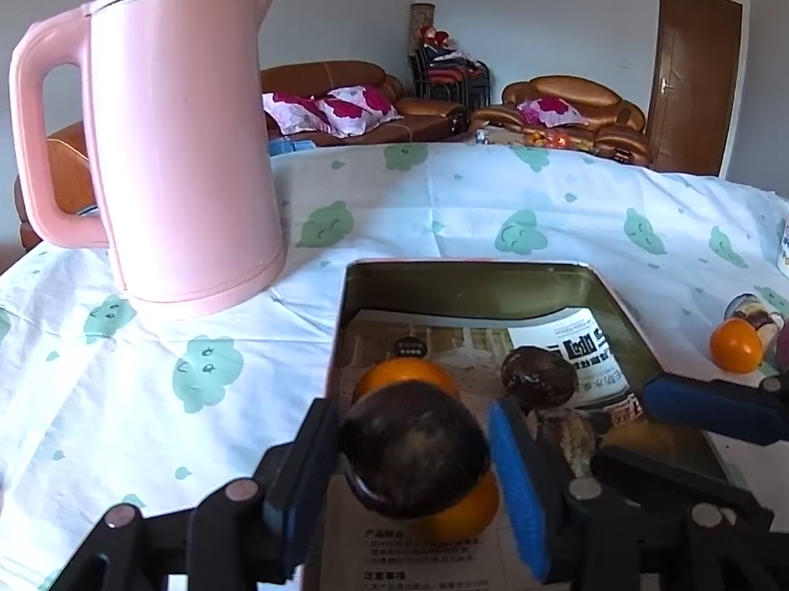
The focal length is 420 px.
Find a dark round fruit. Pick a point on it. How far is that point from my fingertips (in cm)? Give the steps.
Where the fingertips would meet: pixel (411, 412), depth ≈ 13.1 cm
Dark round fruit: pixel (414, 449), depth ≈ 10.2 cm
Ahead = object depth - fingertip depth = 10.2 - 13.1 = -2.9 cm
Right of the fingertips ≈ 0.1 cm
Down from the fingertips ≈ 0.2 cm
Total distance = √(ahead² + right² + down²) = √((-2.9)² + 0.1² + 0.2²) = 2.9 cm
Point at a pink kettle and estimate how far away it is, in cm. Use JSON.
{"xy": [165, 53], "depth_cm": 18.2}
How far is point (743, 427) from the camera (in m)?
0.102
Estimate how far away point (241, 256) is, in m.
0.273
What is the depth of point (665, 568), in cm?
6.0
